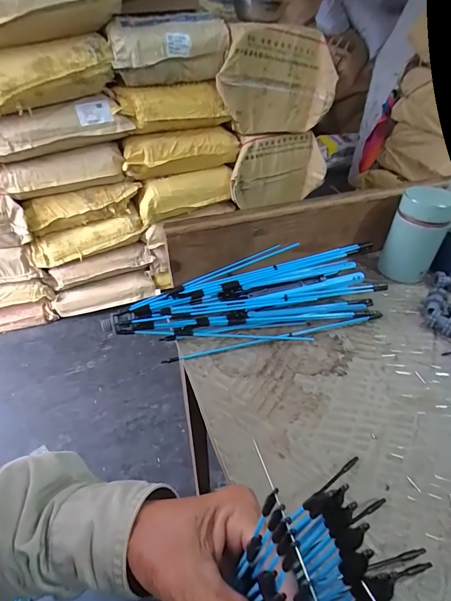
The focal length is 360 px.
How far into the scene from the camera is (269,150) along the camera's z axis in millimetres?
1332

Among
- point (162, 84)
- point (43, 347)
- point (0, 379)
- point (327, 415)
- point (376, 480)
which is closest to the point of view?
point (376, 480)

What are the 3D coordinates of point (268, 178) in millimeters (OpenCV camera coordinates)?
(171, -484, 1411)

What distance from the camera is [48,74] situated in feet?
3.158

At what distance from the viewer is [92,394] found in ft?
3.948

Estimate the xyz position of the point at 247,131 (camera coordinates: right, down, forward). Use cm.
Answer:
(8.0, -60.9, 128.4)

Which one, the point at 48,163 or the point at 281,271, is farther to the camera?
the point at 48,163

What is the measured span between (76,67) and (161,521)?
45.74 inches

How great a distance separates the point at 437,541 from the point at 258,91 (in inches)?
49.38

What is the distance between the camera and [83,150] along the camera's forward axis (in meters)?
1.152

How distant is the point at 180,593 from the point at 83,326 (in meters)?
1.370

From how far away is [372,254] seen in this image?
21.02 inches

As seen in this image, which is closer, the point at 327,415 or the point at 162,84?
the point at 327,415

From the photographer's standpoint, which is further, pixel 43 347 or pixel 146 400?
pixel 43 347

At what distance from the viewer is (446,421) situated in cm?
33.6

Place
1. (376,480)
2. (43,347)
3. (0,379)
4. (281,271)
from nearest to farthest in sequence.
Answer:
(376,480) < (281,271) < (0,379) < (43,347)

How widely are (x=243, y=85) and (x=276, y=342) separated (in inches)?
41.06

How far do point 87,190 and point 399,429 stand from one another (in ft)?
4.018

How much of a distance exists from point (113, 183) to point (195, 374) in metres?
1.043

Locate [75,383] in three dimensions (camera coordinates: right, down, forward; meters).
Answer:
(-0.524, 0.288, 1.239)

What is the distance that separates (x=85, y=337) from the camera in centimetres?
140.0

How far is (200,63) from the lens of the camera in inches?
44.08

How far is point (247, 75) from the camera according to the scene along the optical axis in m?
1.151
